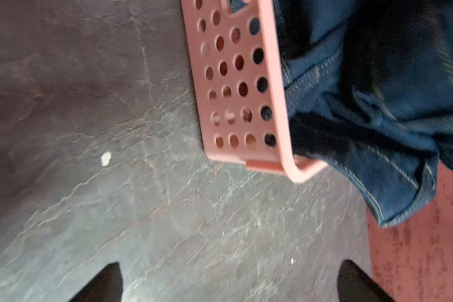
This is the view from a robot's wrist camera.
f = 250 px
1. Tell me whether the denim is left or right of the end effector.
Right.
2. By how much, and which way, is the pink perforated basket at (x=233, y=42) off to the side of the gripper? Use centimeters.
Right by 0.4 cm.
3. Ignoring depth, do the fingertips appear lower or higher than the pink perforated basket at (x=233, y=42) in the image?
Lower.
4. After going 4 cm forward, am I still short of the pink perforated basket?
Yes.
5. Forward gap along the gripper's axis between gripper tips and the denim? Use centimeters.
8.9 cm.
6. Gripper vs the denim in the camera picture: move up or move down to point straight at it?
Up.
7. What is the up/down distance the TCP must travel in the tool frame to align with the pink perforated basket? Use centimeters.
Up by 6.8 cm.
